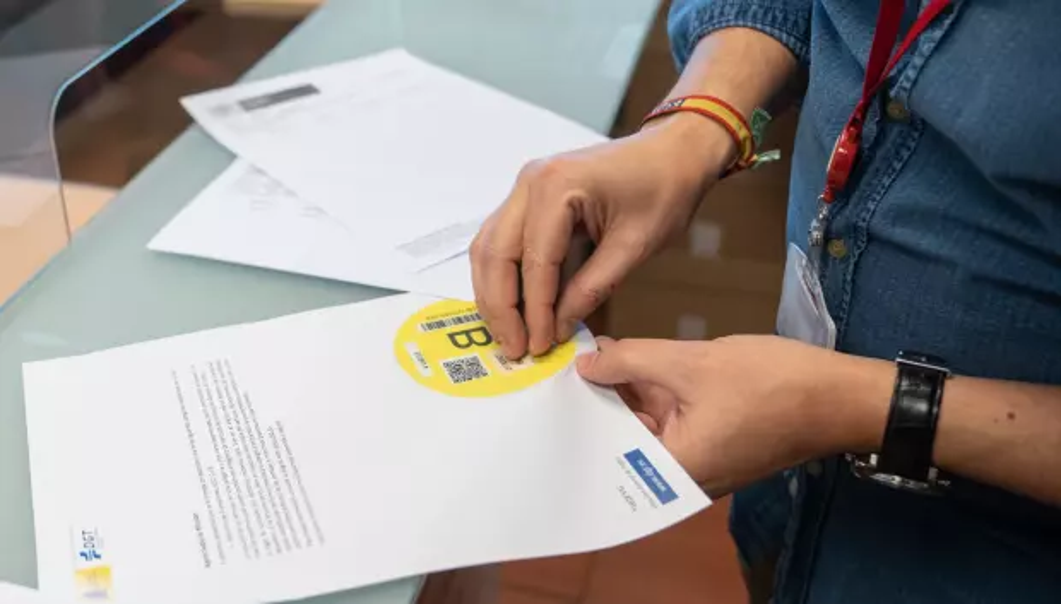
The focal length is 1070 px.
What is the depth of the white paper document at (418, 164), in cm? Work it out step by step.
Edges: (183, 98), (602, 140)
Physical size ≈ 33.3 cm
Apparent size = √((602 − 183)² + (140 − 98)²) = 421 px
Distance from the camera = focal length × physical size / apparent size = 1070 × 33.3 / 421 = 84.6 cm
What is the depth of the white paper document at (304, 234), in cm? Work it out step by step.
Edges: (152, 238), (472, 290)
Physical size ≈ 21.7 cm
Apparent size = √((472 − 152)² + (290 − 238)²) = 324 px
Distance from the camera = focal length × physical size / apparent size = 1070 × 21.7 / 324 = 71.7 cm
